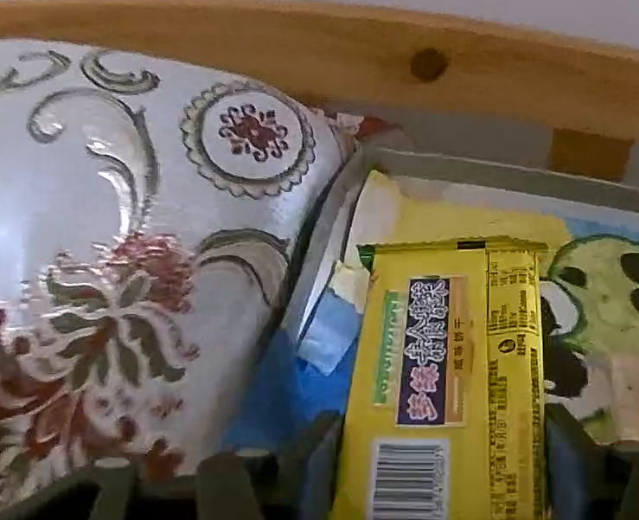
(1) How far away from the viewer does point (292, 212) sit (centimeters)?
Solution: 28.1 cm.
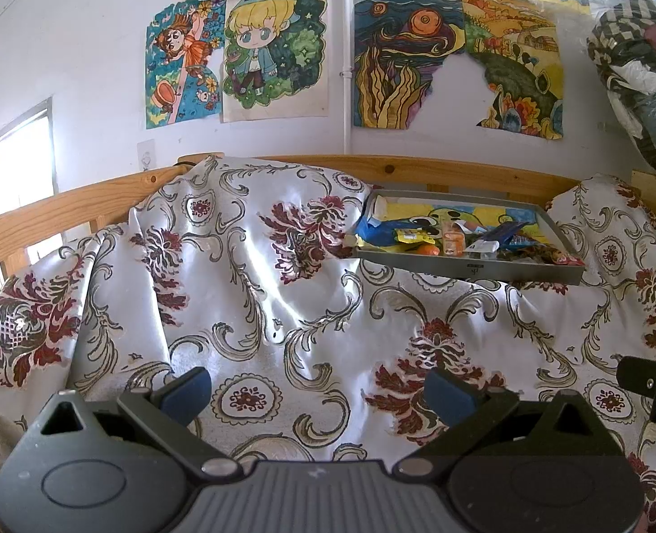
(2) How far away from the viewer does point (416, 313) sit (centimeters)?
Solution: 38.7 cm.
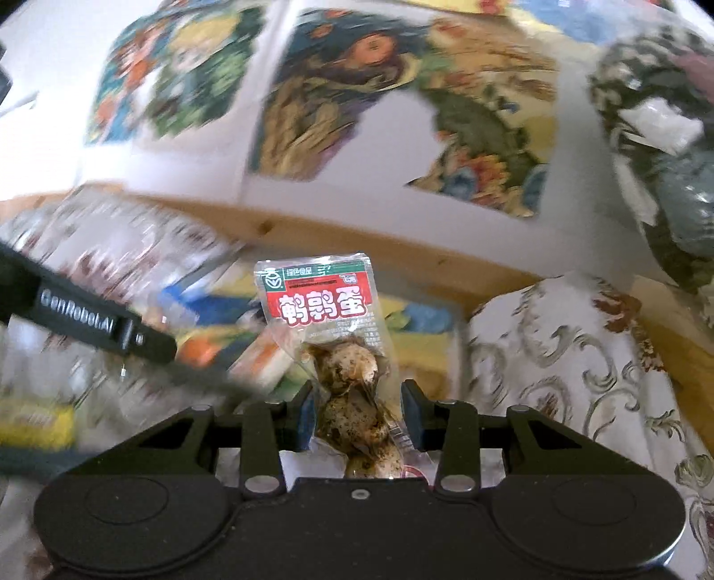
(3) How far away from the viewer does point (348, 359) sit (centimeters)?
Solution: 14.4 cm.
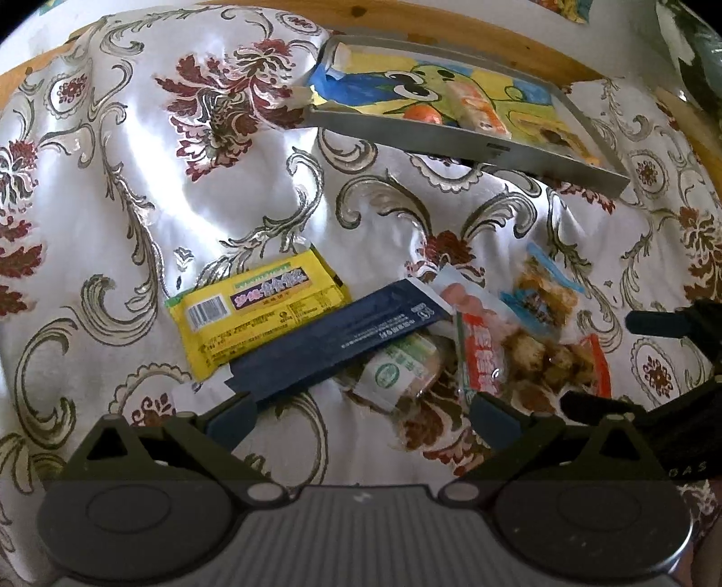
(4) How far away from the viewer does point (612, 307) sit (centimeters)?
Solution: 26.4 cm.
